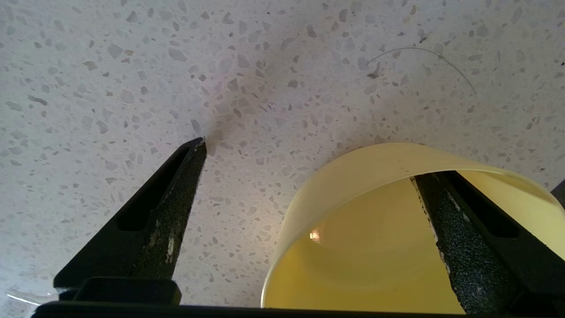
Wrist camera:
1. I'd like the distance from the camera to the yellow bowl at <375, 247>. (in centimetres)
Approximately 16.0 cm
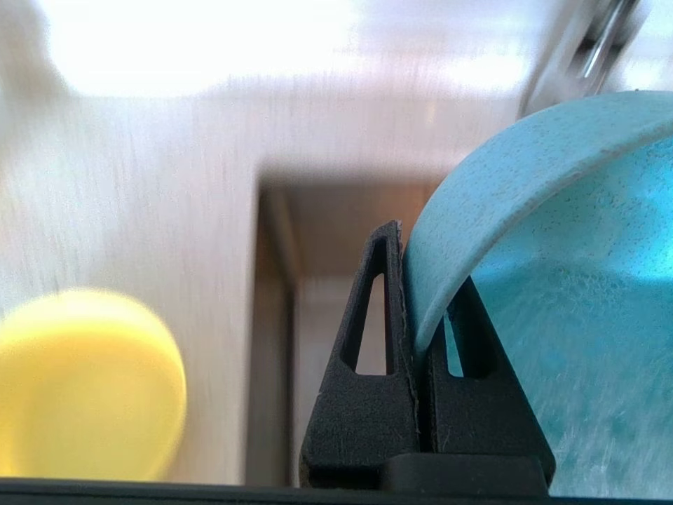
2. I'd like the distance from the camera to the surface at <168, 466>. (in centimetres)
Approximately 25.7 cm
